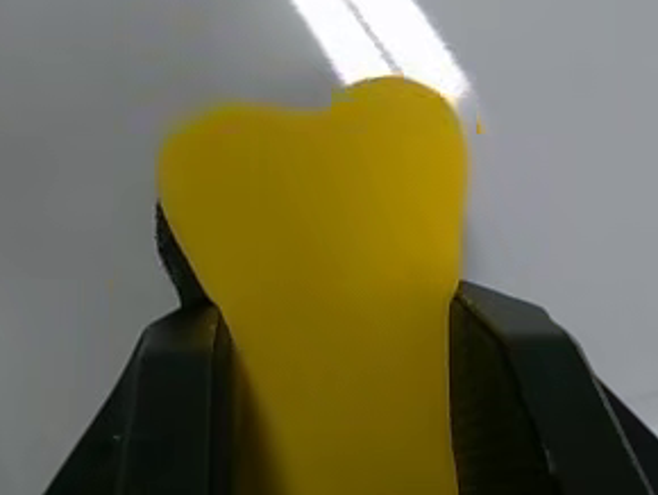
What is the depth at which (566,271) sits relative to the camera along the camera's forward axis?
4.61 inches

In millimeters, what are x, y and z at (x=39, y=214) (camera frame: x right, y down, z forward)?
(-39, -4, 119)

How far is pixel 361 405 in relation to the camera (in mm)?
94

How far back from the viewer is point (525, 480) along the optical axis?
7.3 cm

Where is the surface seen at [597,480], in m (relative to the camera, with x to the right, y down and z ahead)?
(0.020, 0.017, 0.067)

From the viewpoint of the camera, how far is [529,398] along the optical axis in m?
0.073

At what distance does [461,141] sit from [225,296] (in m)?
0.030

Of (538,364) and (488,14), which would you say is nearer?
(538,364)

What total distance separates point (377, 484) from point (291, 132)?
0.124ft

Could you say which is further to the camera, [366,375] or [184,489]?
[366,375]

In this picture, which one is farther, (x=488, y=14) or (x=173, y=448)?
(x=488, y=14)

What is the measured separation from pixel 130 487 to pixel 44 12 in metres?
0.082

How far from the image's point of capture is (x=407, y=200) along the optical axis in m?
0.098

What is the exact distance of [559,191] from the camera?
11.9 centimetres

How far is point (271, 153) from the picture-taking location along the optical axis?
96mm

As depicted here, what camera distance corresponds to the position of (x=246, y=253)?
95 millimetres

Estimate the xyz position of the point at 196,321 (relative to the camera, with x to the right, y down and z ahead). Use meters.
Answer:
(-0.013, 0.007, 0.089)

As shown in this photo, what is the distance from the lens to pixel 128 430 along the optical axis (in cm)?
7.1

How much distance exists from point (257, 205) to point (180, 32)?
0.040m
